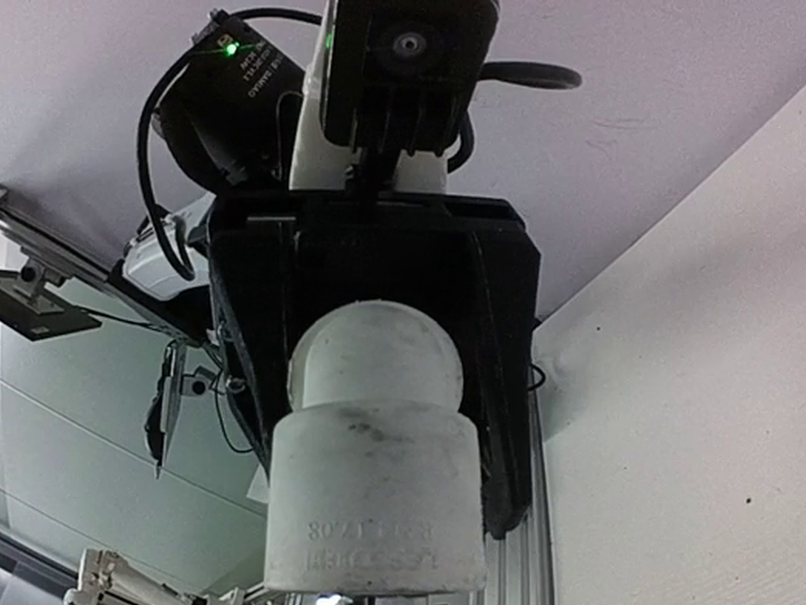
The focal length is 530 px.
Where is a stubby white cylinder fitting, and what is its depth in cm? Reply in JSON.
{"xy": [375, 456], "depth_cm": 8.0}
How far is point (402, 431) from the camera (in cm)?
8.2
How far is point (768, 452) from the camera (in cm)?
30.5
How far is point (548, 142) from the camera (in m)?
0.514
